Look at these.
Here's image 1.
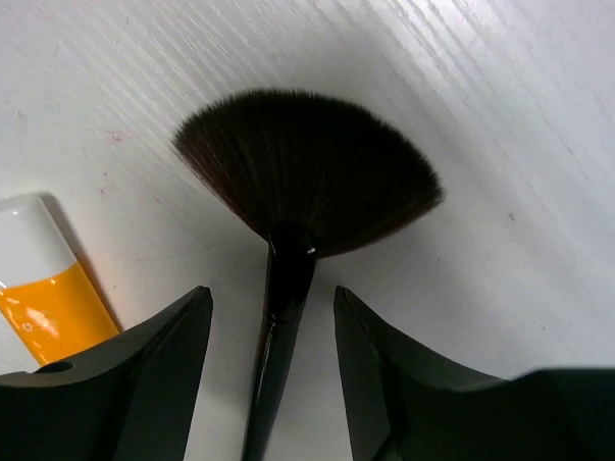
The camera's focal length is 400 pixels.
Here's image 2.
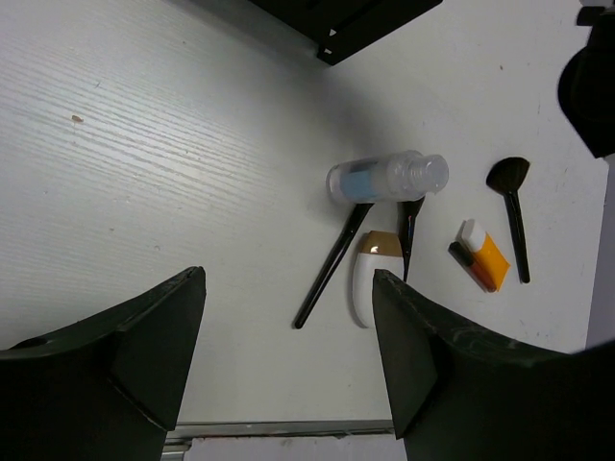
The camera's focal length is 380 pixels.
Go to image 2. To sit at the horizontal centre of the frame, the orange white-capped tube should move left.
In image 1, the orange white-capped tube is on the left.
